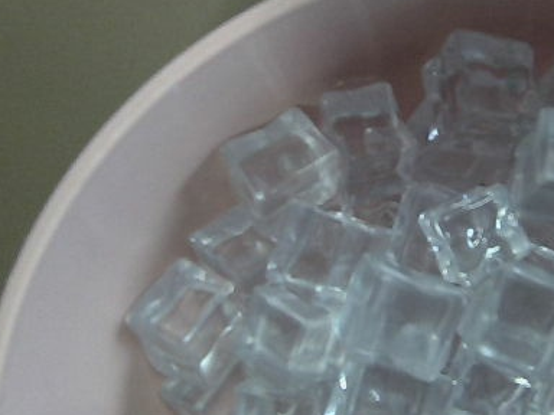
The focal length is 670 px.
(1) To pick up the ice at (280,162), how wide is it across? Answer in centimeters. Use a full sentence.
Solution: Side to side, the width of the ice at (280,162) is about 2.7 centimetres.
(2) How far from the camera would you say the ice at (280,162) is? Answer in centimeters. Use a full sentence.
Solution: The camera is separated from the ice at (280,162) by 17.0 centimetres.
